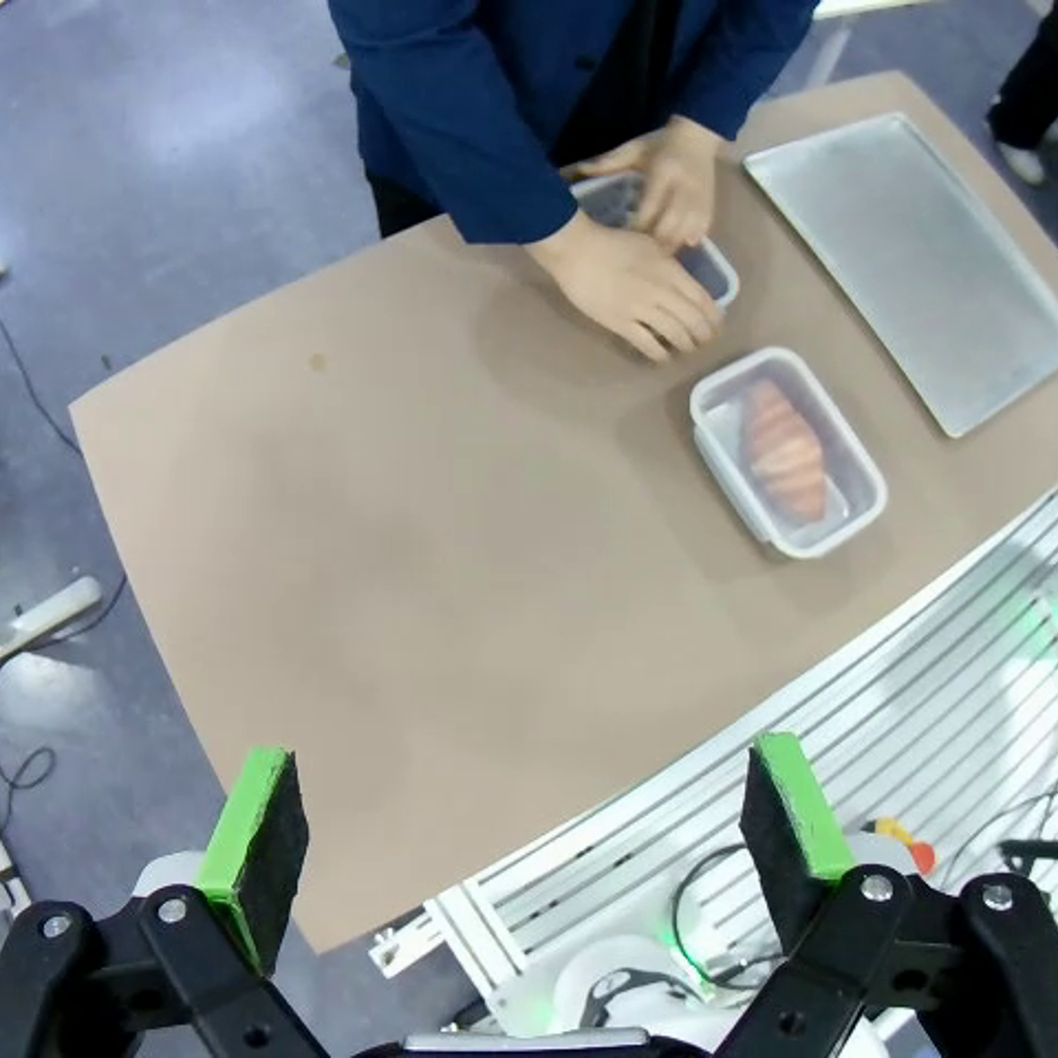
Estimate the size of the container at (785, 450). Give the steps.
Actual size: about 19.9 cm
Edges: (724, 366), (843, 544)
Size in pixels = sqrt((843 - 724)^2 + (544 - 366)^2) = 214 px
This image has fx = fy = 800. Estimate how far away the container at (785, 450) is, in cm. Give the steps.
Depth = focal length * actual size / size in pixels = 800 * 19.9 / 214 = 74.4 cm
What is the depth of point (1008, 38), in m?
2.280
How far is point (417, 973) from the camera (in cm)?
140.5
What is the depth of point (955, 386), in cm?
80.2
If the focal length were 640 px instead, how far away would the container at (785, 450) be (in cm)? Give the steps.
Depth = focal length * actual size / size in pixels = 640 * 19.9 / 214 = 59.5 cm
